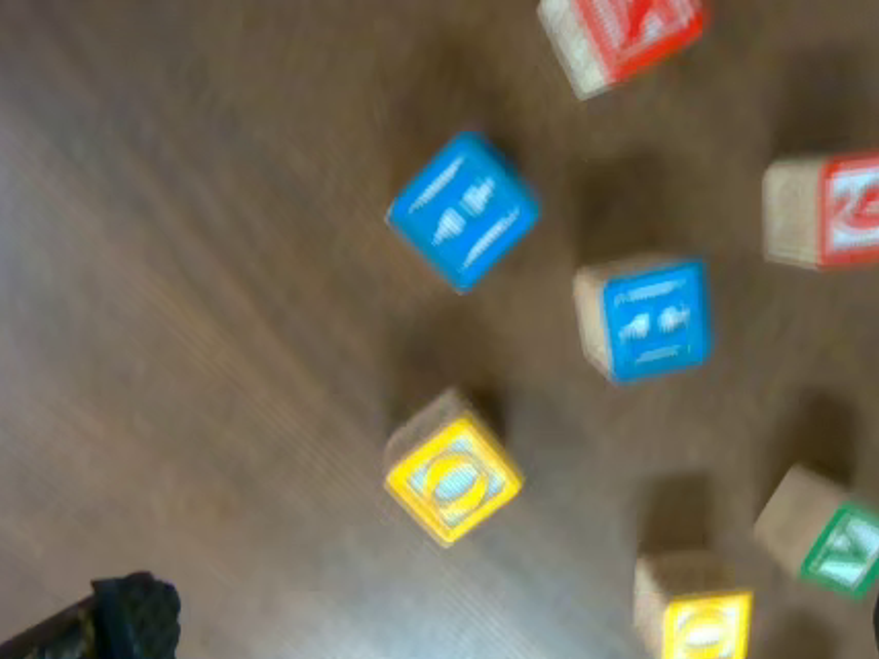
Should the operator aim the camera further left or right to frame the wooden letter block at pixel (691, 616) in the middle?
right
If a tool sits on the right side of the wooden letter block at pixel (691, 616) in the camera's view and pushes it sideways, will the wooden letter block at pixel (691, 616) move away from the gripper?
no
